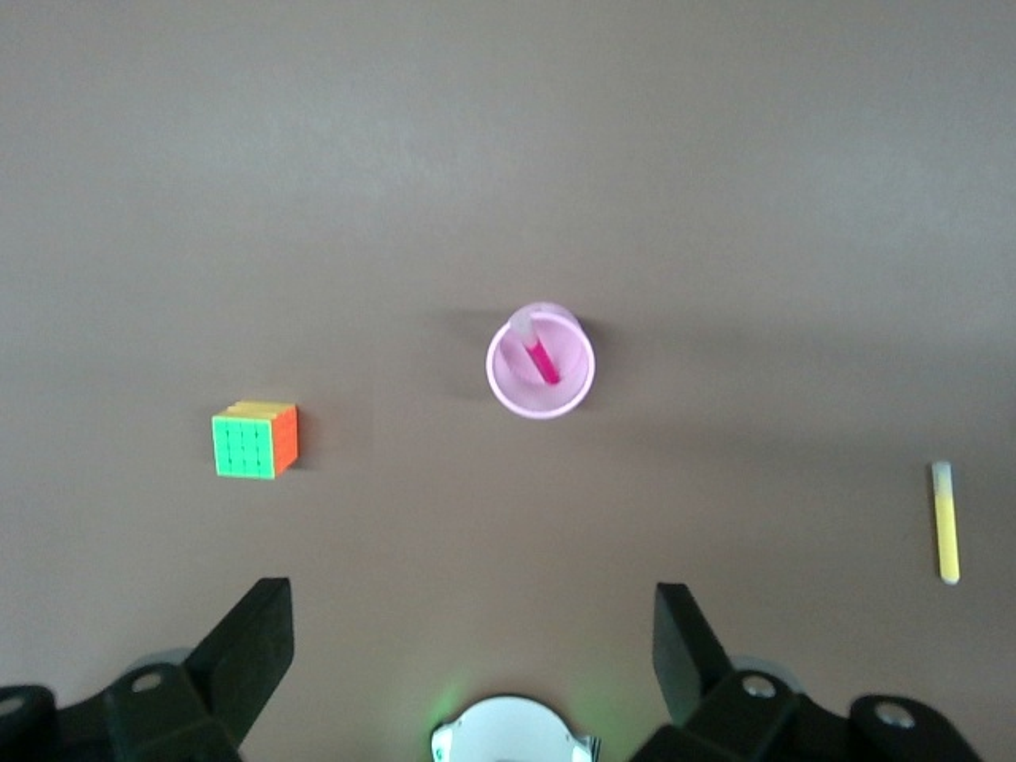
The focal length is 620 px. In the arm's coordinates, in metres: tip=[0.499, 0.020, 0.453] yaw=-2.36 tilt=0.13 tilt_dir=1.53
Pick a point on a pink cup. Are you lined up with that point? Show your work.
Pink cup: pixel (519, 388)
Where the gripper would land: (545, 373)
Gap right in the picture ≈ -0.024 m
Gap up in the picture ≈ -0.013 m
Picture right, in the arm's axes = (cos(yaw), sin(yaw)) = (cos(-2.36), sin(-2.36)) = (-0.710, -0.704)
Picture up, in the arm's axes = (-sin(yaw), cos(yaw)) = (0.704, -0.710)
Move = gap right × picture right + gap up × picture up = -0.024 × (-0.710, -0.704) + (-0.013) × (0.704, -0.710) = (0.008, 0.026) m
New position = tip + move = (0.499, 0.020) + (0.008, 0.026) = (0.507, 0.046) m
Distance to move = √(0.008² + 0.026²) = 0.027 m
Lined up (within 0.02 m)? 0.027 ≥ 0.02, so no
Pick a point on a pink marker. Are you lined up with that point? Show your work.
Pink marker: pixel (519, 321)
Where the gripper would land: (545, 373)
Gap right in the picture ≈ -0.016 m
Gap up in the picture ≈ 0.054 m
Picture right, in the arm's axes = (cos(yaw), sin(yaw)) = (cos(-2.36), sin(-2.36)) = (-0.710, -0.704)
Picture up, in the arm's axes = (-sin(yaw), cos(yaw)) = (0.704, -0.710)
Move = gap right × picture right + gap up × picture up = -0.016 × (-0.710, -0.704) + 0.054 × (0.704, -0.710) = (0.049, -0.027) m
New position = tip + move = (0.499, 0.020) + (0.049, -0.027) = (0.548, -0.007) m
Distance to move = √(0.049² + (-0.027)²) = 0.056 m
Lined up (within 0.02 m)? 0.056 ≥ 0.02, so no
